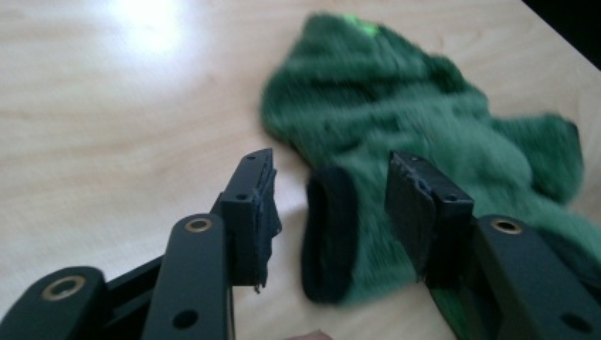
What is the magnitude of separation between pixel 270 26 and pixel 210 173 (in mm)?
120

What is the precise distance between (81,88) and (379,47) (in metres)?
0.15

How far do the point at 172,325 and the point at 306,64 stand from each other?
149mm

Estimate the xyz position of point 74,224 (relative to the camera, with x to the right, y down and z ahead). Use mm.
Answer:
(-83, 20, 111)

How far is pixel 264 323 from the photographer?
11.5cm

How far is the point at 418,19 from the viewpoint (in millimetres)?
278

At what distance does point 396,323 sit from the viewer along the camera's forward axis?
13.1 cm

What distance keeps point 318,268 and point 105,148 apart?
10.3 cm

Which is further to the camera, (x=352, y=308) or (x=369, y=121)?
(x=369, y=121)

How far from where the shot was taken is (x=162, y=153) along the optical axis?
13.6 centimetres

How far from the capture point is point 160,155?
0.444ft

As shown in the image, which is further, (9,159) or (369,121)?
(369,121)

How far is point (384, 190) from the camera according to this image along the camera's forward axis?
13.6cm

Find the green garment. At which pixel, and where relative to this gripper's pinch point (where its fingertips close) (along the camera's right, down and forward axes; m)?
(425, 121), offset (0.057, -0.028, 0.053)

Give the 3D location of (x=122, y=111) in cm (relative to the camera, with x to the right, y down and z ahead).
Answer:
(-8.2, -2.7, 14.0)

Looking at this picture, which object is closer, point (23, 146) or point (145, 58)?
point (23, 146)

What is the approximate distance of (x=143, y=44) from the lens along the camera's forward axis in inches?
6.42

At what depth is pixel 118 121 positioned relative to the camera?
137mm
